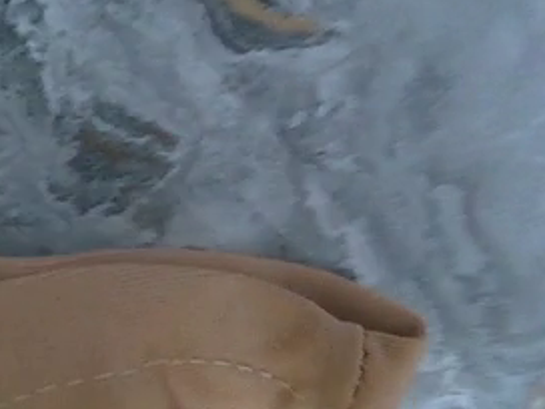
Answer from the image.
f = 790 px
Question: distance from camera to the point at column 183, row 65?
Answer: It's about 8.6 cm away.

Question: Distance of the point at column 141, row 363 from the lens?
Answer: Approximately 8.6 cm.

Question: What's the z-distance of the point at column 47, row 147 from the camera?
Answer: Depth: 8.3 cm.

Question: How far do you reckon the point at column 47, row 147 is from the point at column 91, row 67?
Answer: About 1.0 cm, straight-line.

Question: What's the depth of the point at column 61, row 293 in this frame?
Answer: Roughly 8.2 cm.

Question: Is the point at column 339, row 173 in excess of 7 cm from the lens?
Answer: yes

